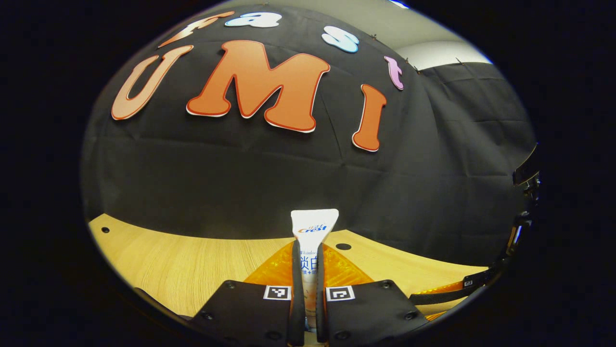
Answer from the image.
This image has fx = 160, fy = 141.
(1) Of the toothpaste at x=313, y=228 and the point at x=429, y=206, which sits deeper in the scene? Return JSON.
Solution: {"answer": "point at x=429, y=206"}
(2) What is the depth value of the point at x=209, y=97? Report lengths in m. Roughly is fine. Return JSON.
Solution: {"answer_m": 0.28}
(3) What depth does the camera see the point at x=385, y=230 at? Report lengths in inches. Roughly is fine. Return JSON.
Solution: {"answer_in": 24}
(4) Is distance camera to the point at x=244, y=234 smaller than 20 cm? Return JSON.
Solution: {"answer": false}
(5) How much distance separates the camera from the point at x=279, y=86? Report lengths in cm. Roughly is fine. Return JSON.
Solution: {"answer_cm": 36}
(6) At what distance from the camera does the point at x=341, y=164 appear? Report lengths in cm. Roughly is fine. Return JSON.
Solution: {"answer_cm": 54}
